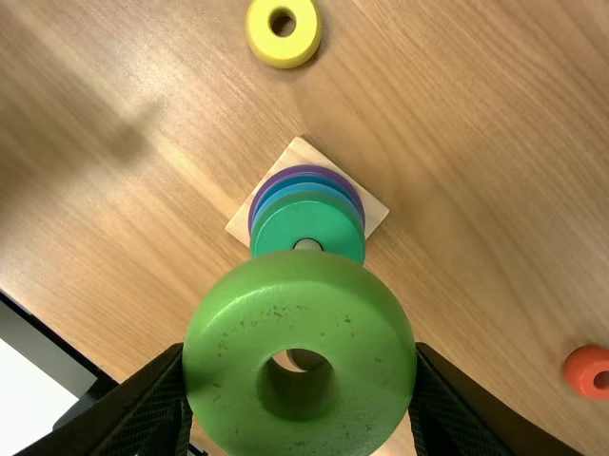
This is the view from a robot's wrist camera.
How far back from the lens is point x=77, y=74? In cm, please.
25.4
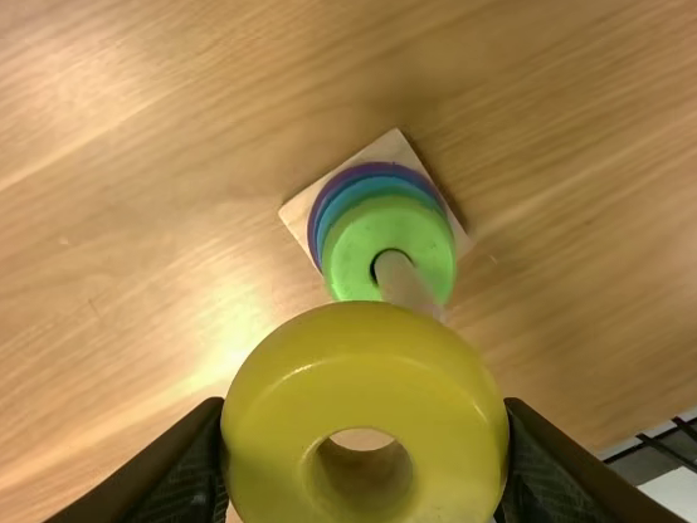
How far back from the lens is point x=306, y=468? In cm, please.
7.8
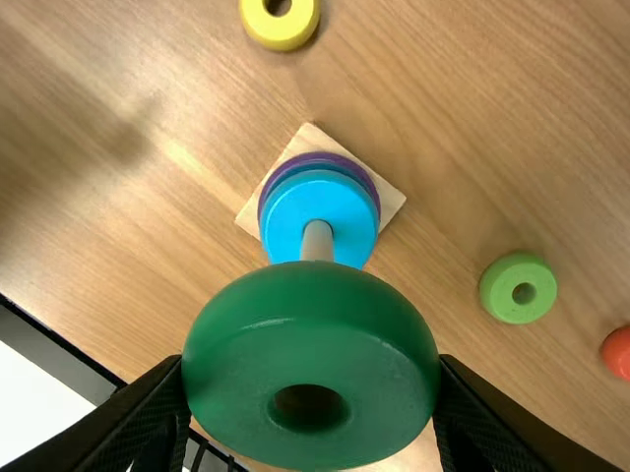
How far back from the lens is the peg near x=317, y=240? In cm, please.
17.8
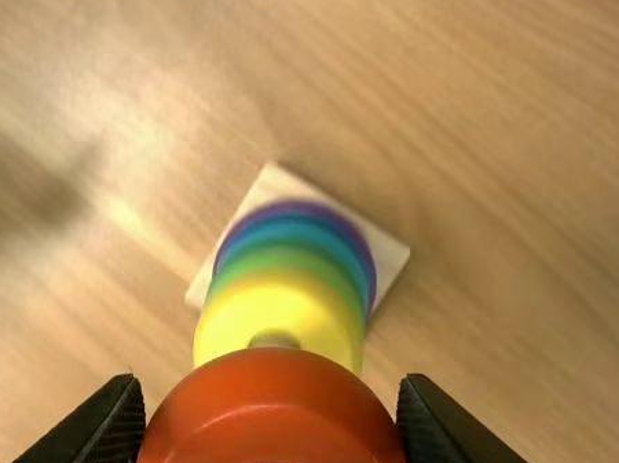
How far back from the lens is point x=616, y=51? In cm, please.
27.2
